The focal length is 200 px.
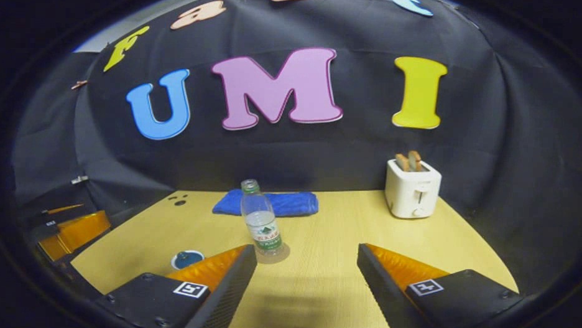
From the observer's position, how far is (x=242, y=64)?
2.015 feet

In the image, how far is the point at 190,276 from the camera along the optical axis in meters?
0.088

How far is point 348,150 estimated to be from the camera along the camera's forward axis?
693 mm

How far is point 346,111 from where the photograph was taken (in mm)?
641

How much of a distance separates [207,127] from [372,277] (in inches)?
30.00

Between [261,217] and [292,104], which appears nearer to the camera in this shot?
[261,217]

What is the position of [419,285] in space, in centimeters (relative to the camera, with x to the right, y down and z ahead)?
(6.0, 6.1, 6.4)

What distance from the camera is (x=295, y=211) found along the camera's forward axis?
0.609m

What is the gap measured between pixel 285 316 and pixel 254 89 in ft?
2.315

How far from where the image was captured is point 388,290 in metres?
0.075

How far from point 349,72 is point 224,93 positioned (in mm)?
428

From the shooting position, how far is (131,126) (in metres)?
0.739

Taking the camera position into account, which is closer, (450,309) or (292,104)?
(450,309)

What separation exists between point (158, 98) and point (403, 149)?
992 millimetres

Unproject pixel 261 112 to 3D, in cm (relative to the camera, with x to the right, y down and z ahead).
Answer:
(-10.1, -20.1, 68.2)

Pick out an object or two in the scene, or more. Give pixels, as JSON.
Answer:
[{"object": "coaster", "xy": [279, 254]}]

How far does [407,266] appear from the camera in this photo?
0.091 meters
